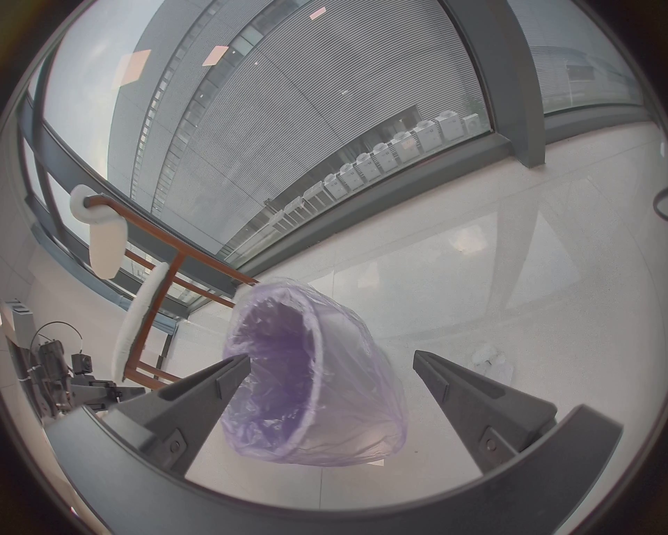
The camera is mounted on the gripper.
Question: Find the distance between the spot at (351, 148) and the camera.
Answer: about 47 cm

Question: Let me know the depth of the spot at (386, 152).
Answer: about 47 cm

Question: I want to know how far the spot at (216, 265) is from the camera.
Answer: about 50 cm

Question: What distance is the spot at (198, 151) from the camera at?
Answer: about 47 cm

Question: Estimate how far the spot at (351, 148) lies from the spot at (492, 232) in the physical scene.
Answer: about 43 cm

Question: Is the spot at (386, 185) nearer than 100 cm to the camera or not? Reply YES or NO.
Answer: YES

